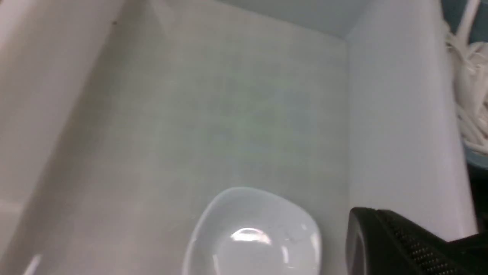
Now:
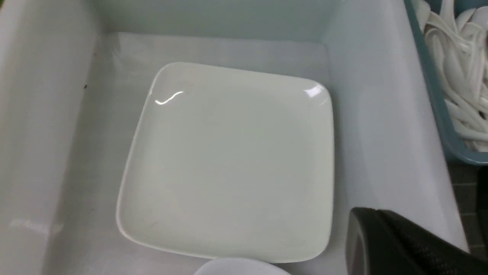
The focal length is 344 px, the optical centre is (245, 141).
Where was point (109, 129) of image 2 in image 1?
[130, 68]
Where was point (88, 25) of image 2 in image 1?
out of view
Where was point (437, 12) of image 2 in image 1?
[454, 33]
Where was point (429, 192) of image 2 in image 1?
[445, 168]
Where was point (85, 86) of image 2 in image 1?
[114, 22]
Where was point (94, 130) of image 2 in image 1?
[116, 65]
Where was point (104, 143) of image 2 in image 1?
[124, 80]
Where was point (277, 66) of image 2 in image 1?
[301, 50]
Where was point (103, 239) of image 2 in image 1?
[108, 169]
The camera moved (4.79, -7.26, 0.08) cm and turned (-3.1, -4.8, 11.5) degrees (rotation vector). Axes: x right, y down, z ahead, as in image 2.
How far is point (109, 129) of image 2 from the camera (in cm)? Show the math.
In image 1: (130, 68)
Lens distortion: small
Corrected for the turn = (130, 68) rotated by (3.1, 4.8, -11.5) degrees = (146, 72)
Parallax in y = 72 - 129 = -57 px
Pixels from centre = 72 - 141 = -69 px
Depth = (focal length * move down - pixels from centre * move ahead) / parallax = (344 * (-7.26) - (-69) * 0.08) / (-57) = (-2497.44 - (-5.52)) / (-57) = -2491.92 / (-57) = 43.7 cm
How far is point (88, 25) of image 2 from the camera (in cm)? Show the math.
In image 1: out of view, so can't triangulate
Estimated depth ~ 46.1 cm
